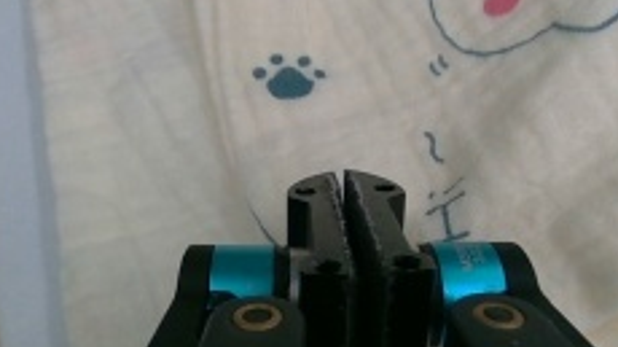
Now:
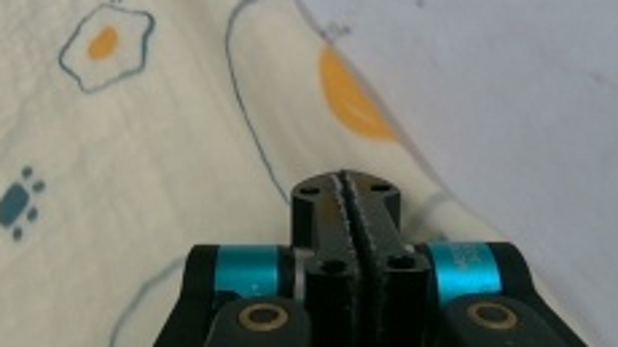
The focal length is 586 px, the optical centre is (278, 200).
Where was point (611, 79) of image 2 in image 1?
out of view
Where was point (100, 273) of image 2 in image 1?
out of view
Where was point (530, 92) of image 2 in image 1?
out of view
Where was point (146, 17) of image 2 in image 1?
out of view
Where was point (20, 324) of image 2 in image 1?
[170, 11]
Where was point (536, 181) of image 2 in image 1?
out of view
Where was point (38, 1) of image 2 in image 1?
out of view
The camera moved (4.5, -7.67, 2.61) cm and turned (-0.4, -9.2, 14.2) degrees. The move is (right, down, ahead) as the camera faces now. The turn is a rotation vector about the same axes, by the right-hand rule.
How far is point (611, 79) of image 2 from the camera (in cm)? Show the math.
Same point in image 1: out of view, so can't triangulate
Depth by eye ≈ 10.7 cm
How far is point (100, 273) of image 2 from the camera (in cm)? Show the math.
Same point in image 1: out of view, so can't triangulate
Depth by eye ≈ 13.5 cm
